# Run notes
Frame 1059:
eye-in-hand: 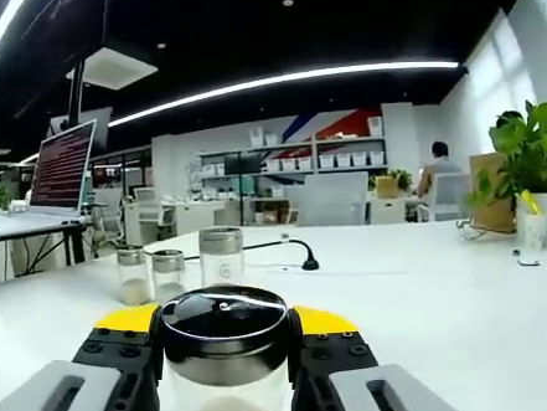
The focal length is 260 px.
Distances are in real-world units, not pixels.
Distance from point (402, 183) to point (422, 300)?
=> Roughly 2936 millimetres.
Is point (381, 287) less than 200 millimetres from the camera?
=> No.
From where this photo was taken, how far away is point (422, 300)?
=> Roughly 334 millimetres.
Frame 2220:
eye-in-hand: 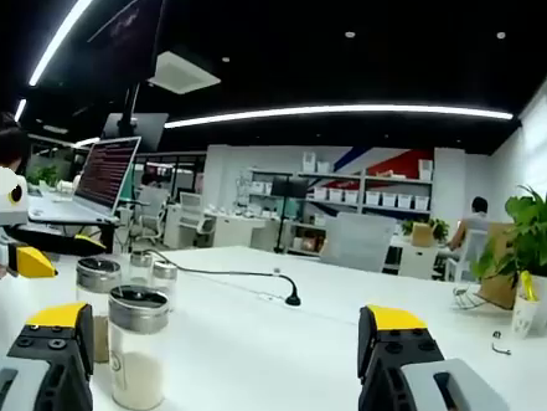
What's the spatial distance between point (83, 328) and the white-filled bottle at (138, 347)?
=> Roughly 124 millimetres.
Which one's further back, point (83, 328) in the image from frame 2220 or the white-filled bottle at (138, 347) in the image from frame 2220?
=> The white-filled bottle at (138, 347) in the image from frame 2220.
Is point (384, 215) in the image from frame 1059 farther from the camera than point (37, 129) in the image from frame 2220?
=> No.
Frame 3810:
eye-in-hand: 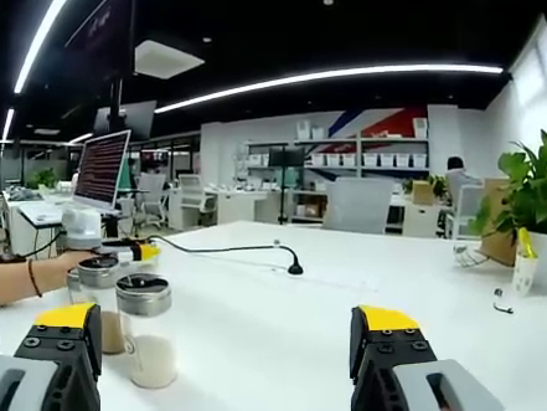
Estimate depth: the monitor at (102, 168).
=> Roughly 716 millimetres.
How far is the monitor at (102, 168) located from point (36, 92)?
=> Roughly 4733 millimetres.
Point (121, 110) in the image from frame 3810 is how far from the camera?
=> Roughly 1889 millimetres.
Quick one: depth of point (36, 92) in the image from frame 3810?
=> Roughly 2965 millimetres.
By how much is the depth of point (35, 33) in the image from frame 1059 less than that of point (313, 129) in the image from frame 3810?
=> 5063 millimetres.
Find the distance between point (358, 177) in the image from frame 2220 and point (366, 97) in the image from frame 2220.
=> Roughly 1854 millimetres.
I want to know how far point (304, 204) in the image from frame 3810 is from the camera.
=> Roughly 5645 millimetres.
